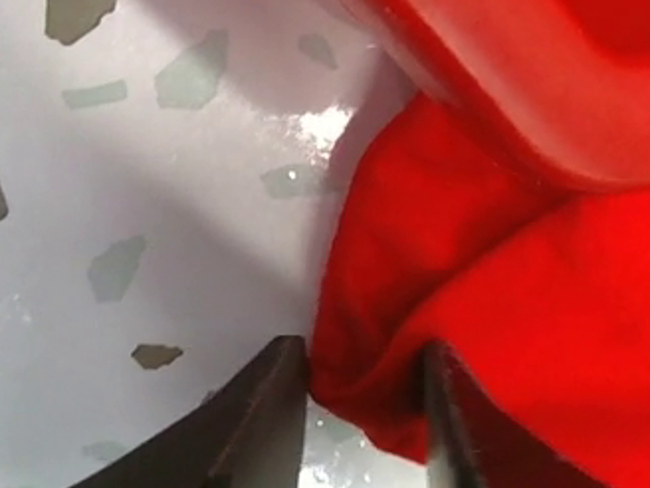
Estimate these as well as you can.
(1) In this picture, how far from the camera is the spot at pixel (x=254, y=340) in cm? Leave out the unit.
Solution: 15.3
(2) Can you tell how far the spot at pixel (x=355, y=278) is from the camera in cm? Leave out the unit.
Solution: 15.1
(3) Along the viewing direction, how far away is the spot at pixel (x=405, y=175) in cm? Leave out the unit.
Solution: 14.8
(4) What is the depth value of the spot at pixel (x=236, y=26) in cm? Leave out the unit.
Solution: 14.0
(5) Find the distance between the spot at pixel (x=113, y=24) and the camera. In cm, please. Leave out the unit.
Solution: 13.5
